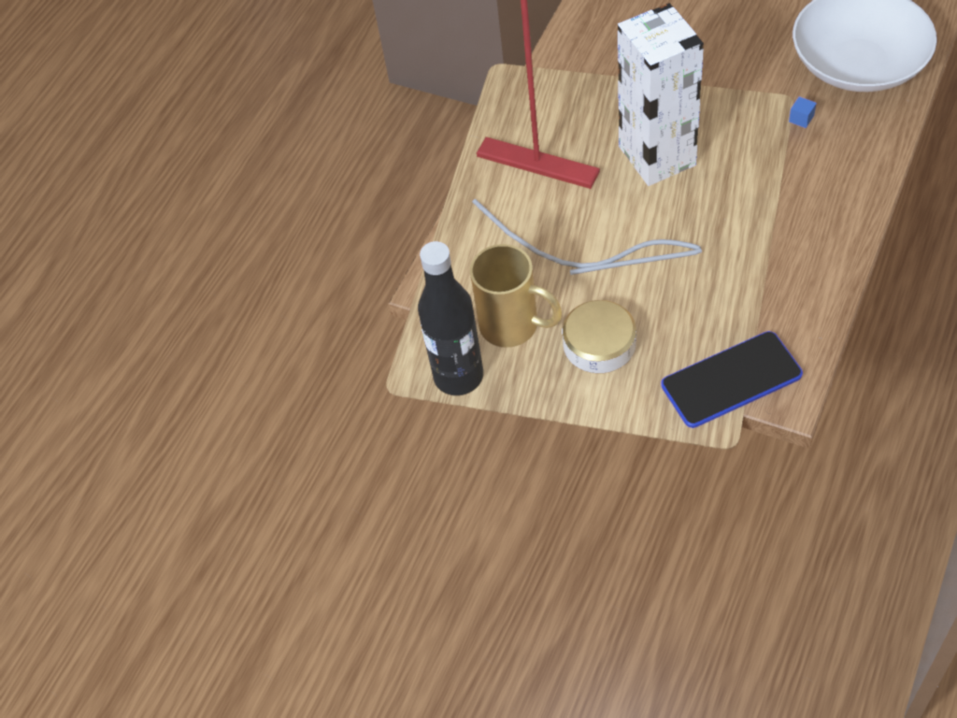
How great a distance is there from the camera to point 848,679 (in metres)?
2.031

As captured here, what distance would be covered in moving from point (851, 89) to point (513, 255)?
0.521 m

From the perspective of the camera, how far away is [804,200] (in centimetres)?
167.8

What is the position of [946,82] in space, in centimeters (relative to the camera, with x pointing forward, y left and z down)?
(266.3, -92.0, -54.3)

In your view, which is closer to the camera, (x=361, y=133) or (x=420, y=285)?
(x=420, y=285)

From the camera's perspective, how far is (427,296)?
1435 millimetres

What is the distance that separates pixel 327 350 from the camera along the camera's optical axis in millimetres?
2450

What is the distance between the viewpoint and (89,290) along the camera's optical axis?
2.577 metres

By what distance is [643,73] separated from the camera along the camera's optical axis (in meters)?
1.565

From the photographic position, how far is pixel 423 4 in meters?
2.563

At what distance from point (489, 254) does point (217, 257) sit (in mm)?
1162

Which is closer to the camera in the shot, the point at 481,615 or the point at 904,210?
the point at 481,615

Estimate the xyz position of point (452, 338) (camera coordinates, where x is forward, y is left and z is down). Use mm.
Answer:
(1469, 28, -22)

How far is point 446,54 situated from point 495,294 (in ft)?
4.139

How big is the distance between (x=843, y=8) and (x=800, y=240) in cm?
38.4

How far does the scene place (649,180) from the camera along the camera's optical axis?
1.702 metres

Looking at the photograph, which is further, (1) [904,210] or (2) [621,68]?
(1) [904,210]
